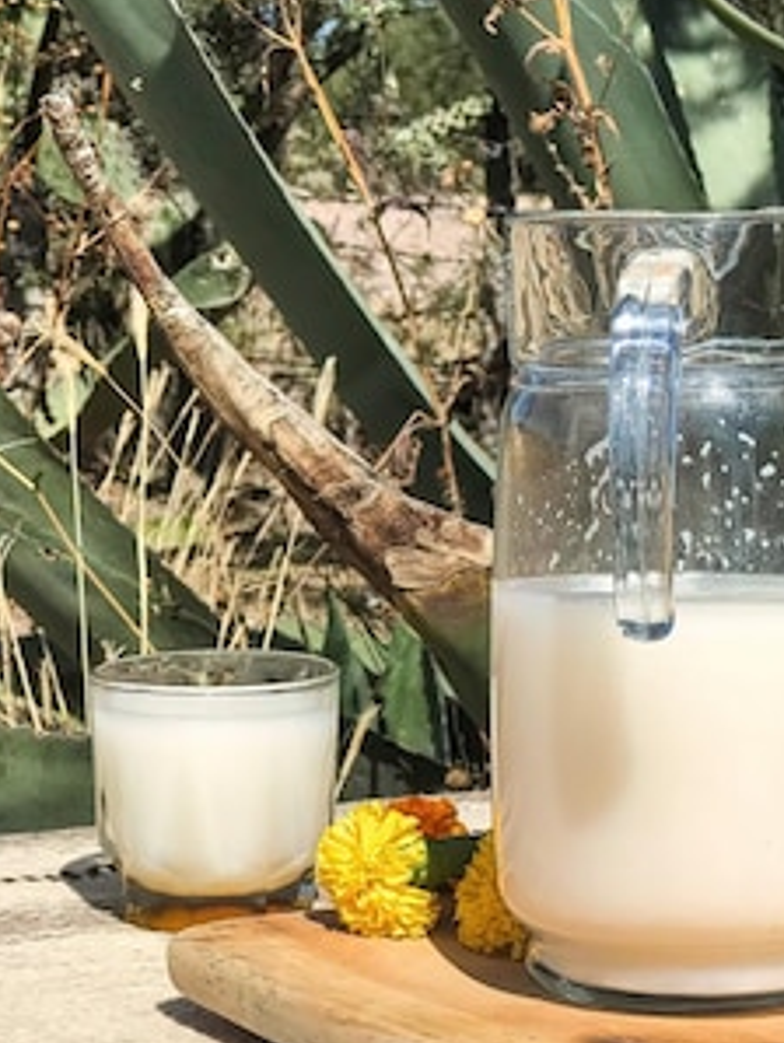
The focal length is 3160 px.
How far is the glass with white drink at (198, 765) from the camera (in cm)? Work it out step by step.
Edges: (210, 650), (210, 911)
Real span ~ 9.6 cm
Span in pixels = 911 - 650 = 261 px
Depth = focal length * real span / span in pixels = 3160 * 9.6 / 261 = 116.2 cm
